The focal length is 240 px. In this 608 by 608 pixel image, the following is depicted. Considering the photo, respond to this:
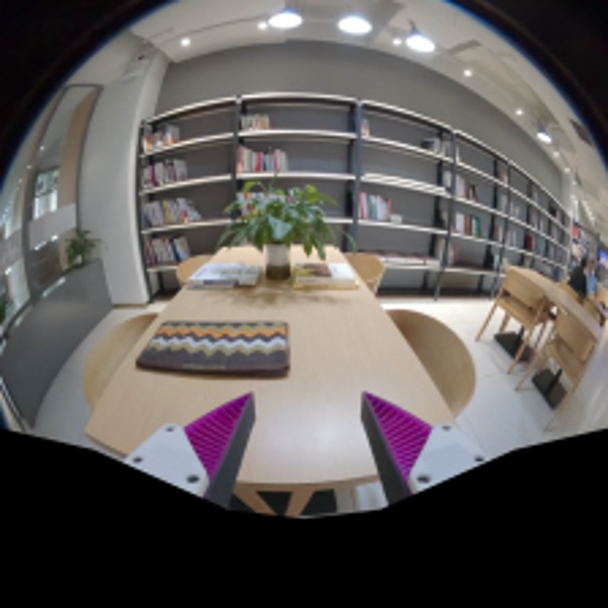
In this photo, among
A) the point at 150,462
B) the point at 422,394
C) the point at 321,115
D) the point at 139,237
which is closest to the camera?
the point at 150,462

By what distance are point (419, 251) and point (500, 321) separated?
1.330 meters

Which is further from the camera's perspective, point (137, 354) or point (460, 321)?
point (460, 321)

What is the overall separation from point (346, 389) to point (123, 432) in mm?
420

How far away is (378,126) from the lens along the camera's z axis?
5.949 ft

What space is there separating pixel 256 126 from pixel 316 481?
7.762 feet

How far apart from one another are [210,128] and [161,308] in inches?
75.86

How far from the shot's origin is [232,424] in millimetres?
108

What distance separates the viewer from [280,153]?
6.044ft

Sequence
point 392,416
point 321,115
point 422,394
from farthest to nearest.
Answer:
point 321,115 → point 422,394 → point 392,416

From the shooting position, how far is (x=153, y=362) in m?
0.415

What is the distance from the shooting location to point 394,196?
7.130 ft

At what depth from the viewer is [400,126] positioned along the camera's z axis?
1800 mm

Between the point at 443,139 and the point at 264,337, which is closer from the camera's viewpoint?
the point at 264,337

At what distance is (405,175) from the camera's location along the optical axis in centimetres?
205.9

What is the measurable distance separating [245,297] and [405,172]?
2251mm

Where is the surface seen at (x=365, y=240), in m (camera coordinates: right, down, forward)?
(0.643, -0.670, 2.414)

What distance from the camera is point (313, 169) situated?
2038 mm

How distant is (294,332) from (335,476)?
1.194 ft

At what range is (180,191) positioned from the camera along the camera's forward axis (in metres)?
2.018

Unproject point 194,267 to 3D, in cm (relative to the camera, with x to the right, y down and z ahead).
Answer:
(-61.5, -20.0, 121.4)

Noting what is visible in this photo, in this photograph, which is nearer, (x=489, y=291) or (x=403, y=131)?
(x=403, y=131)

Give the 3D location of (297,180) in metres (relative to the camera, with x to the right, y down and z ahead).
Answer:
(-0.071, -1.183, 2.079)
